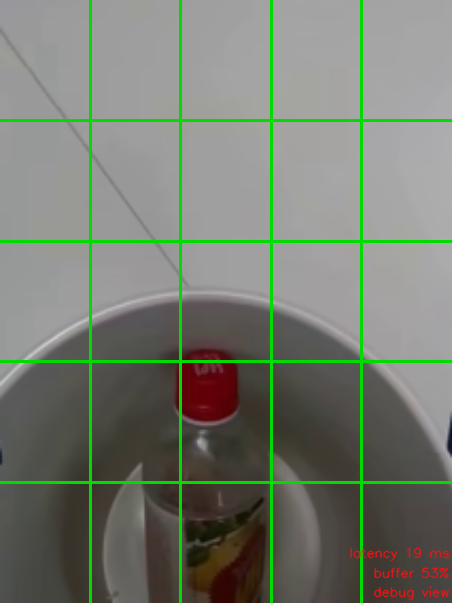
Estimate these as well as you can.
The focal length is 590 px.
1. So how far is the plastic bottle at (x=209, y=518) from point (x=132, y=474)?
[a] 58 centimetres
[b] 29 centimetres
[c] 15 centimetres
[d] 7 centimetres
c
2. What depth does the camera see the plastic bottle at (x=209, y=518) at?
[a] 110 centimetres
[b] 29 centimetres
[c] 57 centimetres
b
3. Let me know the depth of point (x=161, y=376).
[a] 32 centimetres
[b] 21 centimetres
a
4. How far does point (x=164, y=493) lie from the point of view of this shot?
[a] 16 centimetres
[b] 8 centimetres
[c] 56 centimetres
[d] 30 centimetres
d
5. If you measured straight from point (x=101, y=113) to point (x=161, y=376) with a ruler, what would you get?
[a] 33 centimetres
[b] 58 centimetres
a
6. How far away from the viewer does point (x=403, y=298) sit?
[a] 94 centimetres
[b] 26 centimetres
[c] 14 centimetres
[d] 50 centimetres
d
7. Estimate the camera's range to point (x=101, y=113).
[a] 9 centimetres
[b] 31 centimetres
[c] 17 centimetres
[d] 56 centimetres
d
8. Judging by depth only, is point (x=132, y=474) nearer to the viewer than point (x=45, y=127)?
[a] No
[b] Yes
b
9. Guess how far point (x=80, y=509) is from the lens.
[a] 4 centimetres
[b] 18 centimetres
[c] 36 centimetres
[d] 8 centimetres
c
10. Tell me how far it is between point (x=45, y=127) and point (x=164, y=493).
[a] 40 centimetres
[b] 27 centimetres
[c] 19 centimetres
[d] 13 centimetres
a
